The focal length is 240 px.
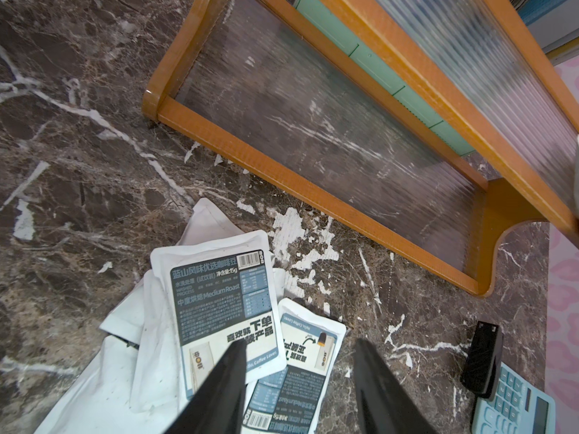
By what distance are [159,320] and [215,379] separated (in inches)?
5.81

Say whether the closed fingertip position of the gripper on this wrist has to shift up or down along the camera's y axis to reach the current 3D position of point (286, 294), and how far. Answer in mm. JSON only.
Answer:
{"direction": "down", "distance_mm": 27}

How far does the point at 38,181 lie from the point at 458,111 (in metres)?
0.299

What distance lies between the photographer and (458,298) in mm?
379

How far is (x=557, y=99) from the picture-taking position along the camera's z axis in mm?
233

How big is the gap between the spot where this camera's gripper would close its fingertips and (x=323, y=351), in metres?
0.190

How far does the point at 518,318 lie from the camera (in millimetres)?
450

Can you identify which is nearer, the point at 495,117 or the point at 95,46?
the point at 495,117

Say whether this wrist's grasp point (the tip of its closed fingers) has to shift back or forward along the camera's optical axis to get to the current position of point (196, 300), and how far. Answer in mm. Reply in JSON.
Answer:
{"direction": "forward", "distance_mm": 100}

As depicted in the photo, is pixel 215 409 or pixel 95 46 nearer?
pixel 215 409

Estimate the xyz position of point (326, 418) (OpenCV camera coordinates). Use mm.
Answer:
(41, 207, 265)

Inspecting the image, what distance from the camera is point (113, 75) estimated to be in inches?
8.47

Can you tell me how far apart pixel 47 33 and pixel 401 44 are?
0.869 ft

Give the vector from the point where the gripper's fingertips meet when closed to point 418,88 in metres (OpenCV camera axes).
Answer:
(0.073, -0.123, 0.046)

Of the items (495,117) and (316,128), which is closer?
(495,117)

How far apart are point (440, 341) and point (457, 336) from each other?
0.042m

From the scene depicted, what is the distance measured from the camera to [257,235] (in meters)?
0.232

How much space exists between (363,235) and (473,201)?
0.246 metres

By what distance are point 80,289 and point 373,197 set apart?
0.310m

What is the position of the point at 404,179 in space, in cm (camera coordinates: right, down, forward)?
(16.9, -5.1, 34.8)

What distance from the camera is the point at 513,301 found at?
0.448 m

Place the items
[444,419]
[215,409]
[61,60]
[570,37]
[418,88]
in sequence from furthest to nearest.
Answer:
[444,419], [570,37], [61,60], [418,88], [215,409]

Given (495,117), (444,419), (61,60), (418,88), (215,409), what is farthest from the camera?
(444,419)

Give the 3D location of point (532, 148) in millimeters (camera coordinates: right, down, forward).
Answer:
(212, -56, 201)

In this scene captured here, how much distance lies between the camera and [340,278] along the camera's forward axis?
0.289 meters

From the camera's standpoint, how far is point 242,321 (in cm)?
21.3

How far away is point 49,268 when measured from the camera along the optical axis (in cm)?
18.6
